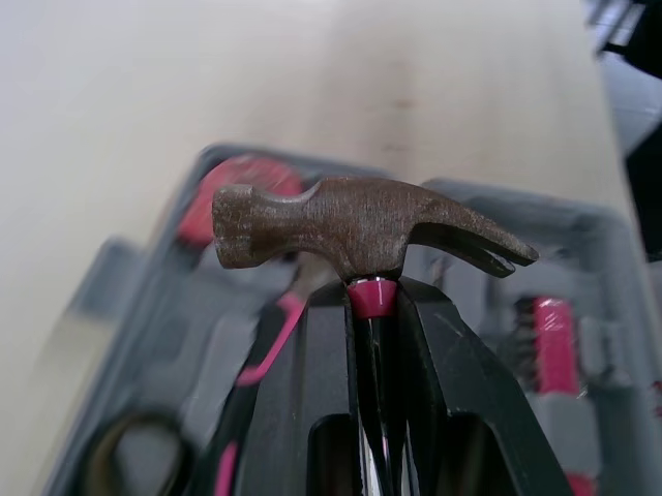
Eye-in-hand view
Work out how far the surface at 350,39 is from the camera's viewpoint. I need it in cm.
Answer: Estimated at 32.0 centimetres.
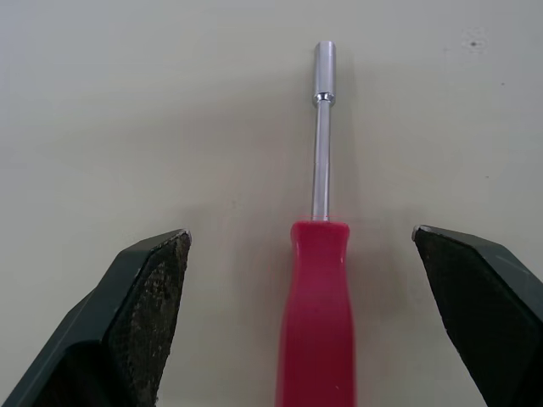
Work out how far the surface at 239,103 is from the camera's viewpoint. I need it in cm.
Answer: Estimated at 13.3 centimetres.
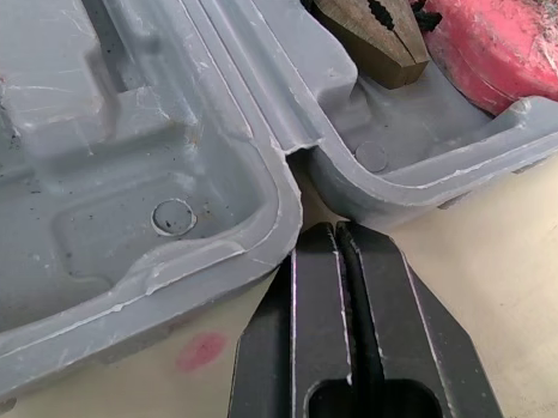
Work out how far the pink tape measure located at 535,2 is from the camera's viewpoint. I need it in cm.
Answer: Estimated at 11.6 centimetres.
